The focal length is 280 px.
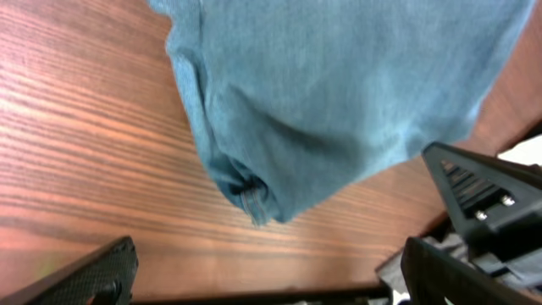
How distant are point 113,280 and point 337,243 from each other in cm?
35.7

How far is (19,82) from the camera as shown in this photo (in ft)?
0.501

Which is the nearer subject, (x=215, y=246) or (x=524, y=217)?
(x=524, y=217)

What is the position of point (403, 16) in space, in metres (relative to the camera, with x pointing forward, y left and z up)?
(0.204, -0.099, 0.103)

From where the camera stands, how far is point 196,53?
6.76 inches

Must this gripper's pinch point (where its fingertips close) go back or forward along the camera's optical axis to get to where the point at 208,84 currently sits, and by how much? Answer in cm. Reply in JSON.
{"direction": "forward", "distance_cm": 8.8}

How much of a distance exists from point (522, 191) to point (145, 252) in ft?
1.035

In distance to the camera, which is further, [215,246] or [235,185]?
[215,246]

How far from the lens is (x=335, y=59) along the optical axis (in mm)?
206

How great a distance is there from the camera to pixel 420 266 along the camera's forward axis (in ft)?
0.275

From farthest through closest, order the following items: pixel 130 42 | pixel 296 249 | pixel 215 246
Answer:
pixel 296 249
pixel 215 246
pixel 130 42

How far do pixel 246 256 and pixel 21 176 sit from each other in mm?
232

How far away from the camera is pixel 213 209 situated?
0.875ft

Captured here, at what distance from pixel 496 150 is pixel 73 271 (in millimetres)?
514

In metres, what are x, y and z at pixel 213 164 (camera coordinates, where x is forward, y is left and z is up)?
(0.206, 0.043, -0.009)

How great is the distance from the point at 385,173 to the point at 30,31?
33.9 centimetres

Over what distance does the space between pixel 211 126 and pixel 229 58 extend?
4.8 centimetres

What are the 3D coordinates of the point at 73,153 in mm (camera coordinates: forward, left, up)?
(187, 136, 0)

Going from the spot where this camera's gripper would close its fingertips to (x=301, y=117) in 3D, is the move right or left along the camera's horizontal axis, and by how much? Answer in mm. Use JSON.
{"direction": "right", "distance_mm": 25}

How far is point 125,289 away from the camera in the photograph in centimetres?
8.9

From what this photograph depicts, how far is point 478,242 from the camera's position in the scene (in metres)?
0.208

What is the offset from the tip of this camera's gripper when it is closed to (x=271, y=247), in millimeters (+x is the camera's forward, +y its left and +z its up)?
(246, -1, -84)

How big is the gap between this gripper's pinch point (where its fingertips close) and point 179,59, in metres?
0.128

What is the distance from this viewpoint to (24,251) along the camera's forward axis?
0.718ft

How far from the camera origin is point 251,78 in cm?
19.2

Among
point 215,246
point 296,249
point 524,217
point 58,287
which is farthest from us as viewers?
point 296,249

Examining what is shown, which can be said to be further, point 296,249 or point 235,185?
point 296,249
